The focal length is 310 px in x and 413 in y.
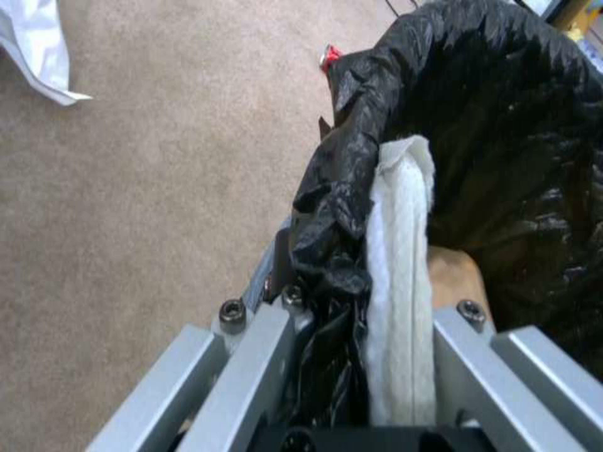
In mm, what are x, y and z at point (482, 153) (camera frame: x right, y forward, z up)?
(109, 183, 32)

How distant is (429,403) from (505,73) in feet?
0.444

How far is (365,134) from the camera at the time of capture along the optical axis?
10.9 cm

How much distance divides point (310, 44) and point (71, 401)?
89.5 centimetres

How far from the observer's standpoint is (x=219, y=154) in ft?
2.015

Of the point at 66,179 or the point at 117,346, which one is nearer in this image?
the point at 117,346

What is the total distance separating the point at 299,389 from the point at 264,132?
643 mm

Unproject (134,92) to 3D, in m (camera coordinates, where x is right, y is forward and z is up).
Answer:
(-0.319, 0.589, 0.192)

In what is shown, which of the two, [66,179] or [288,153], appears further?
[288,153]

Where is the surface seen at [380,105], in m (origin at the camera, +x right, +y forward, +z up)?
(0.030, 0.115, 0.034)

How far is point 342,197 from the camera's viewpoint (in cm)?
10.0

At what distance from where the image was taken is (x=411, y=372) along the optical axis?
0.086 m

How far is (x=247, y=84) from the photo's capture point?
0.746m

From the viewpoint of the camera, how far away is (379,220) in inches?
4.01

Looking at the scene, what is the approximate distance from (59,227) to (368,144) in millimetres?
488

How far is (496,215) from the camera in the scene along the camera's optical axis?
19.8 cm

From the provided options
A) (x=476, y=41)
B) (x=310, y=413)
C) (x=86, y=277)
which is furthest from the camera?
(x=86, y=277)

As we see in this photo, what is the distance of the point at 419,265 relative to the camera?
94 mm

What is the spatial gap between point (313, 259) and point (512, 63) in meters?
0.132

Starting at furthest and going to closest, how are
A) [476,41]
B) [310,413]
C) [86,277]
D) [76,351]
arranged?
1. [86,277]
2. [76,351]
3. [476,41]
4. [310,413]

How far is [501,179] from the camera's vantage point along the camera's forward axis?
7.42 inches

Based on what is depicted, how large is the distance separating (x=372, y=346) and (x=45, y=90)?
1.977 ft
